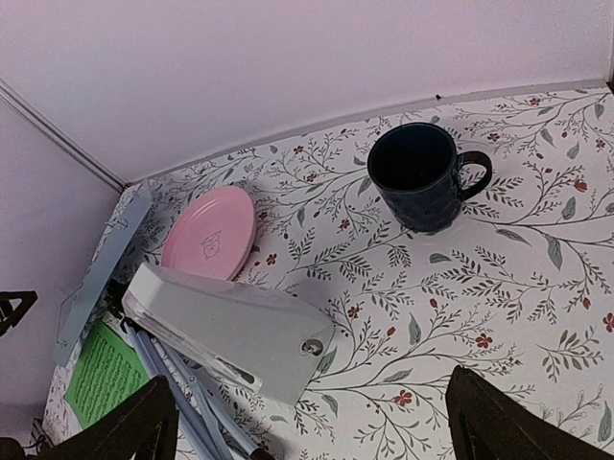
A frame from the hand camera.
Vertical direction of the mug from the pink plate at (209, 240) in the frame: up
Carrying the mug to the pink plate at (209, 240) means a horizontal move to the left in the frame.
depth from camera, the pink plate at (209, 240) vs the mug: farther
